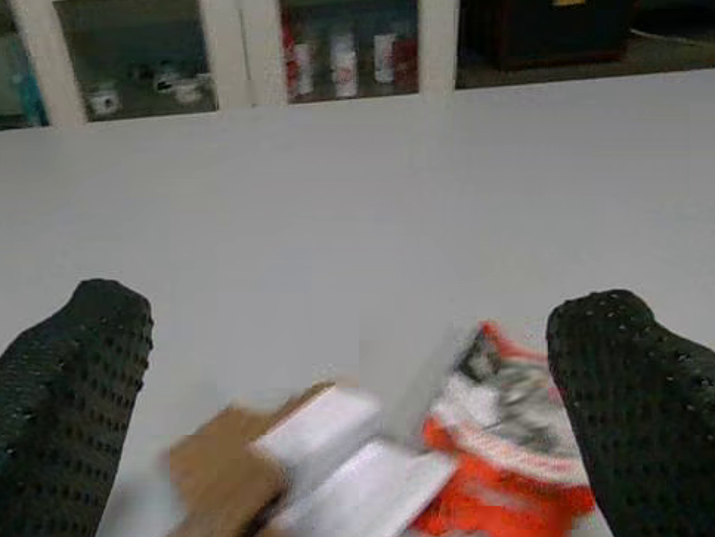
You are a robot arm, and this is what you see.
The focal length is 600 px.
**Please determine whether the surface at (45, 70) is closer to the camera than the surface at (303, 531).**
No.

**Please determine whether the surface at (569, 314) is closer to the camera than the surface at (179, 490).**
Yes.

**Please determine whether the surface at (86, 326) is closer to the camera than the surface at (312, 444).**
Yes.

**Could you check if the surface at (195, 511) is closer to the camera than 70 millimeters?**
No.

**Can you estimate how far the surface at (312, 444) is from the surface at (569, 314)? Roughly is fine.**
119 millimeters.

**How distant is the surface at (303, 531) from the surface at (195, 511)? Roughly is fine.**
33 millimeters.

